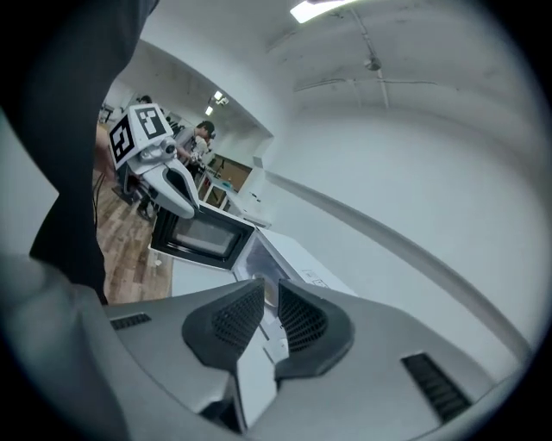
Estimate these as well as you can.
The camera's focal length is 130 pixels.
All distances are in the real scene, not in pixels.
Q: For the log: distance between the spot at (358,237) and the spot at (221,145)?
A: approx. 6229 millimeters
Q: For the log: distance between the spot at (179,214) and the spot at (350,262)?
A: approx. 1439 millimeters
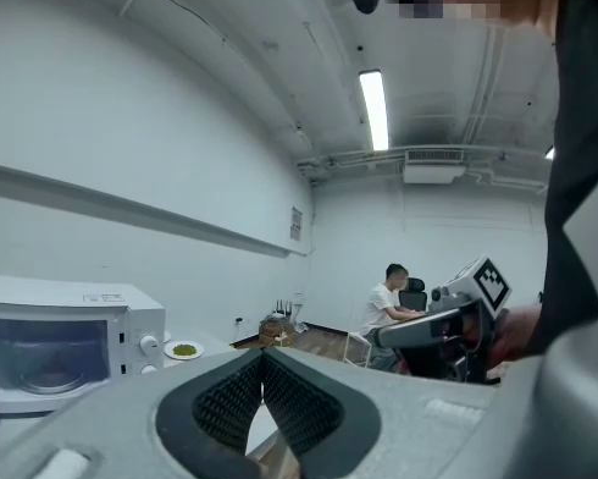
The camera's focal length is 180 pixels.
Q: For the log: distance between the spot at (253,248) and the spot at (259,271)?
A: approx. 362 millimeters
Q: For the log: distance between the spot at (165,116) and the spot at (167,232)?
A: approx. 995 millimeters
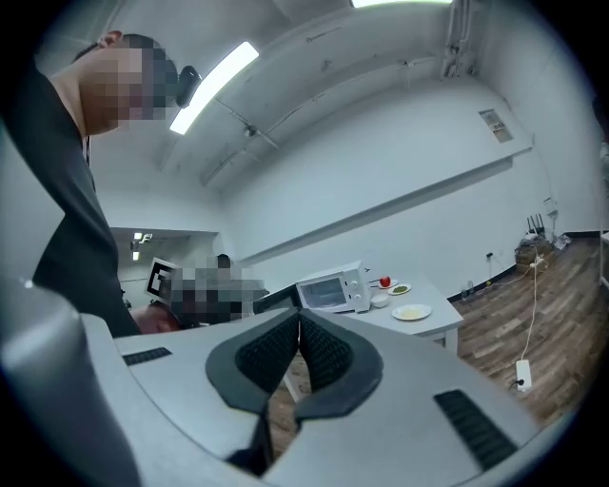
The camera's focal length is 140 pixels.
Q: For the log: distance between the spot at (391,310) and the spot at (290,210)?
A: approx. 1793 millimeters
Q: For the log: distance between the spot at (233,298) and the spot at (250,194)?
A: approx. 2587 millimeters
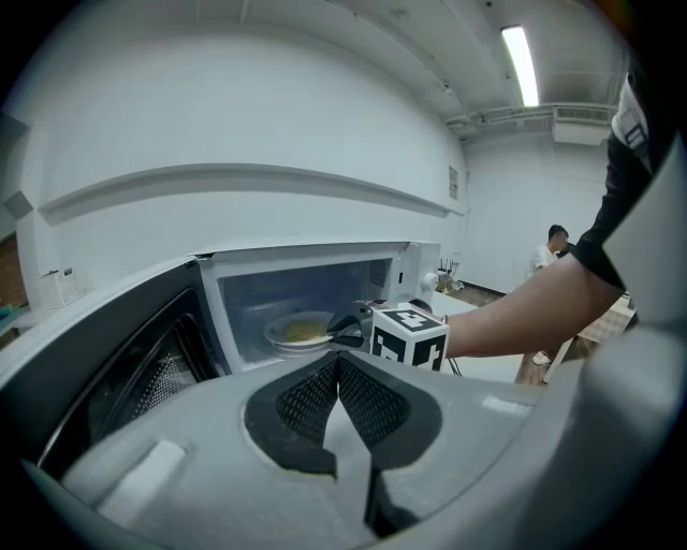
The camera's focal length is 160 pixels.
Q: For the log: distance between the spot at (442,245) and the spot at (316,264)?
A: approx. 3056 millimeters
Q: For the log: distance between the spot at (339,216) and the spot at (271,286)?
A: approx. 1172 millimeters
